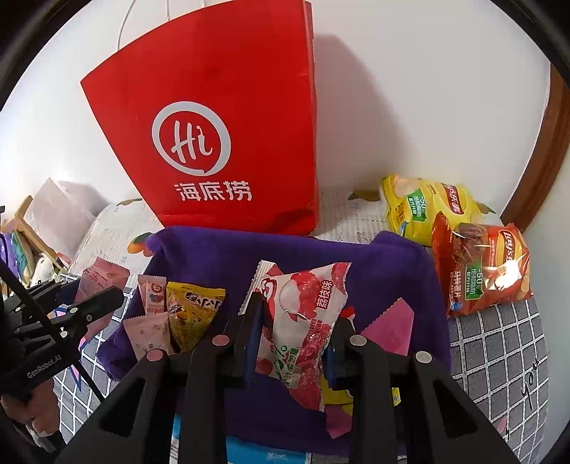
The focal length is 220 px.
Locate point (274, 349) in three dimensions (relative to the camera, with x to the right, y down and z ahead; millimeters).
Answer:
(-7, 49, 93)

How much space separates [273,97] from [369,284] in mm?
204

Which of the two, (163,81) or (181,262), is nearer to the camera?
(163,81)

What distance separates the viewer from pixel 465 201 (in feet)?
0.798

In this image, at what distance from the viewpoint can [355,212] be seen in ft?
1.031

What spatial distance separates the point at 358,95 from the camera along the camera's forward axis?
231mm

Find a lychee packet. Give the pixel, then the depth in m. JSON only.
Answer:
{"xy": [303, 321], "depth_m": 0.089}

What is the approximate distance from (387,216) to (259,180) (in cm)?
18.4

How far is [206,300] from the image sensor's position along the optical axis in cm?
21.6

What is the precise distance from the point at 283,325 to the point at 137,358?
0.181 metres

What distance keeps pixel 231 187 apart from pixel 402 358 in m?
0.207

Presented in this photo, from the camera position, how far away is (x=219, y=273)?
0.258 m

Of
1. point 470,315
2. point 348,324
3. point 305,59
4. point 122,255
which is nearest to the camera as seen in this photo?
point 348,324

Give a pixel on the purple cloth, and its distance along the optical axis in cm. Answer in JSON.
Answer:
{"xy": [295, 250], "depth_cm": 24.5}

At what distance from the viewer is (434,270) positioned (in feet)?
0.646

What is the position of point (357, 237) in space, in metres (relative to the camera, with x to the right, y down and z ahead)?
(0.091, -0.007, 0.287)

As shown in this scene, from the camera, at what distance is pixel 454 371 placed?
157 mm

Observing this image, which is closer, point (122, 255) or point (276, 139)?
point (276, 139)

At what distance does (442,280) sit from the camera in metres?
0.195
